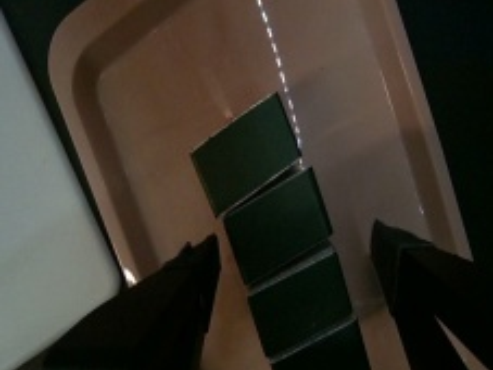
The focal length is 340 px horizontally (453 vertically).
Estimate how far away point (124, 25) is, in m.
0.155
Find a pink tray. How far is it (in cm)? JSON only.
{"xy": [131, 59], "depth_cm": 16.1}
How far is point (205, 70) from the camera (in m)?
0.163
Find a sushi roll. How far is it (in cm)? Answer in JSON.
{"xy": [283, 223], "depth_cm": 12.6}
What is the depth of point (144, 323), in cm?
8.2
